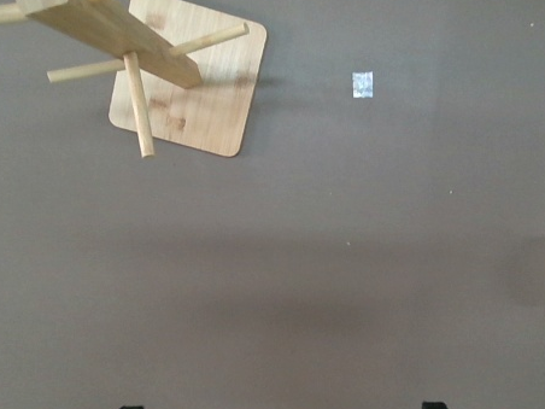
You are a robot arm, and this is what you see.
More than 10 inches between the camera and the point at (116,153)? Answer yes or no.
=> Yes.
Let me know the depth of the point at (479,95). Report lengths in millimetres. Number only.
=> 565
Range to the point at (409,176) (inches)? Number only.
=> 22.9
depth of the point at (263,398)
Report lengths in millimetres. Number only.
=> 629
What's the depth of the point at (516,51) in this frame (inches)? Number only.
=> 21.9
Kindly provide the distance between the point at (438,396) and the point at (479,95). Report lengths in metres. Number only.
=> 0.405
